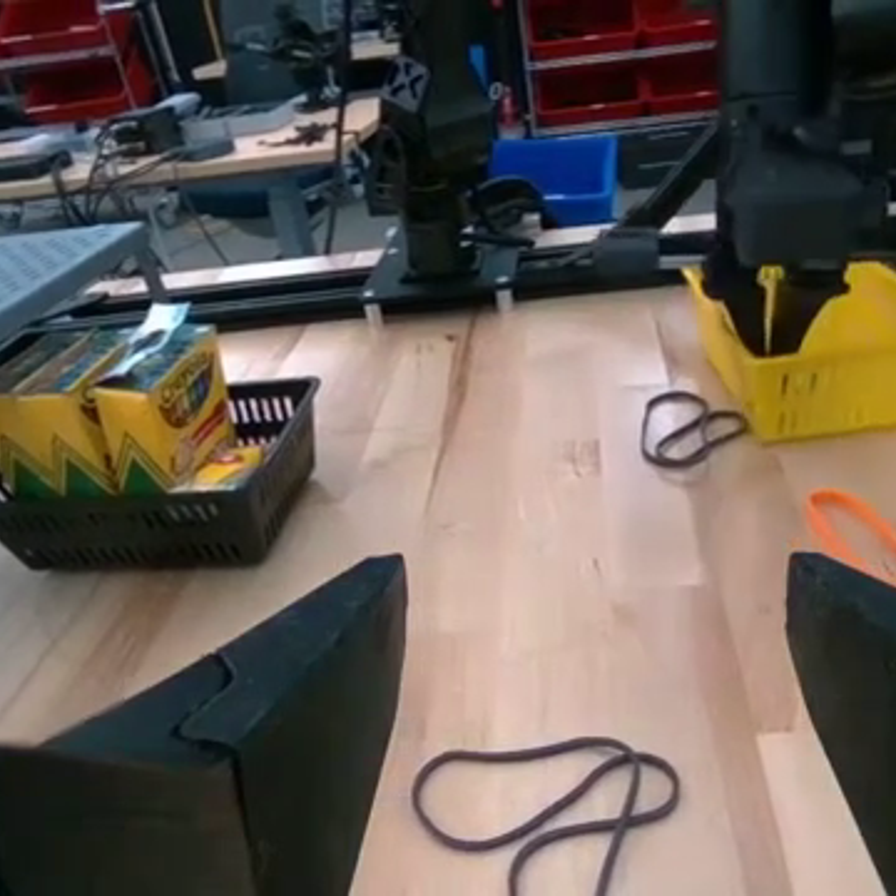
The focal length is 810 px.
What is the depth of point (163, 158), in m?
1.811
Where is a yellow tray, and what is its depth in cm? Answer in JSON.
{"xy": [857, 382], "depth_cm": 40.3}
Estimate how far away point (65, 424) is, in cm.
36.6
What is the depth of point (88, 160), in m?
1.873
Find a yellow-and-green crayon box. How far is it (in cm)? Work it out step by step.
Pixel: (160, 394)
Edges: (149, 335), (178, 484)
Apparent size = sqrt((178 - 149)^2 + (484 - 335)^2) = 152 px
Physical size ≈ 7.1 cm
Depth = focal length * physical size / apparent size = 810 * 7.1 / 152 = 37.8 cm
